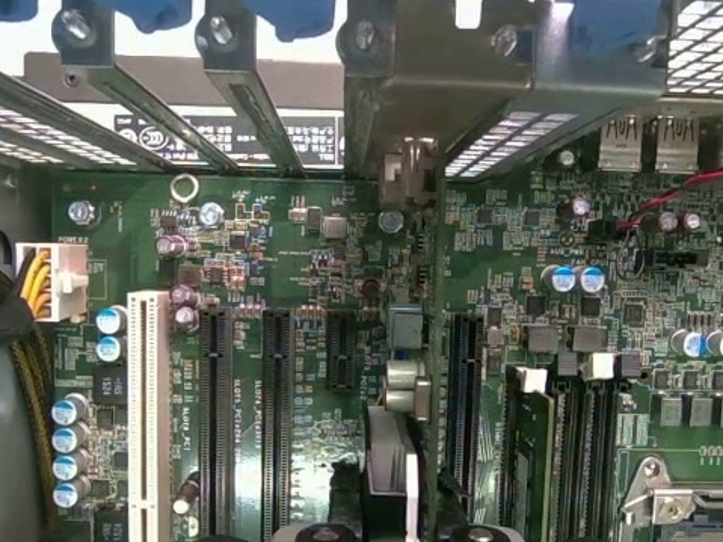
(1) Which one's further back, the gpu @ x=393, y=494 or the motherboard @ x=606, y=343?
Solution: the motherboard
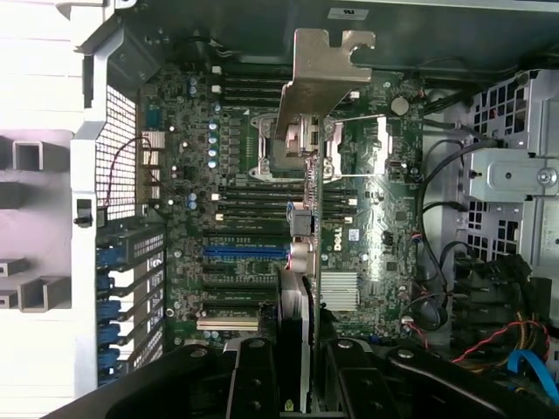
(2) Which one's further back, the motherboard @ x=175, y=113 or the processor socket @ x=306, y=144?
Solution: the motherboard
